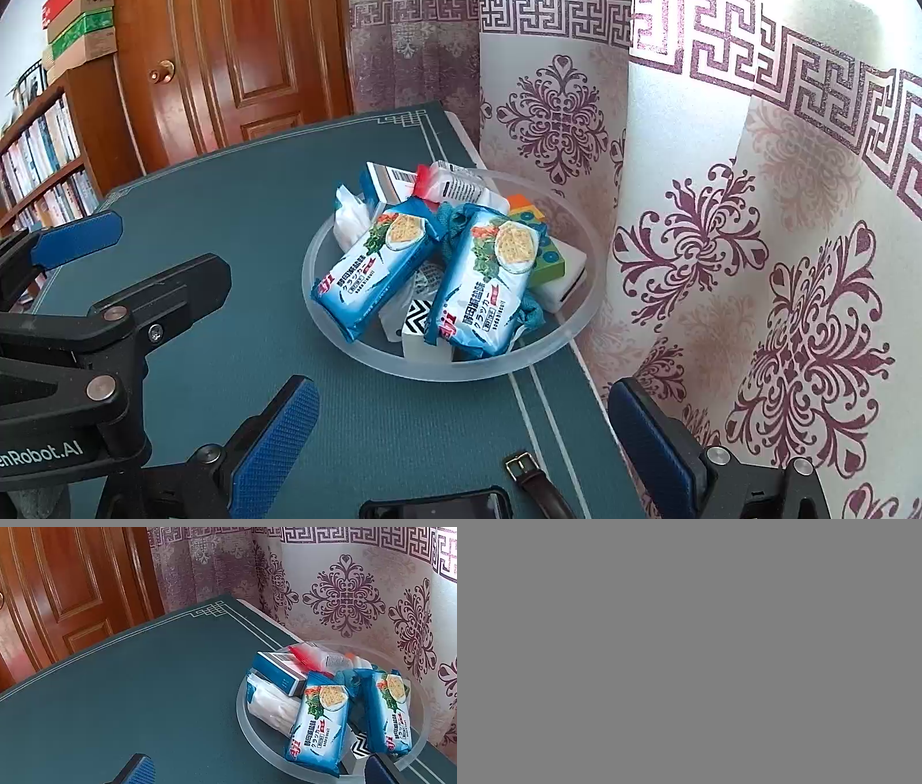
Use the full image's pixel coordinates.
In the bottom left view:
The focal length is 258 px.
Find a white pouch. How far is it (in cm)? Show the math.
Position in the image: (272, 706)
Edge pixels: (260, 720), (278, 688)
Size in the image = sqrt((278 - 260)^2 + (720 - 688)^2) = 37 px
Physical size: about 3.9 cm
Distance = focal length * physical size / size in the image = 258 * 3.9 / 37 = 27.2 cm
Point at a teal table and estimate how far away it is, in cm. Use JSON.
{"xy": [113, 721], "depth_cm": 32.1}
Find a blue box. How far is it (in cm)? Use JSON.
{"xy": [278, 674], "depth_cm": 27.1}
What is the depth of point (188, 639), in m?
0.474
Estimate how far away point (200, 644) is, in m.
0.456
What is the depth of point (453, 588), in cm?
17.6
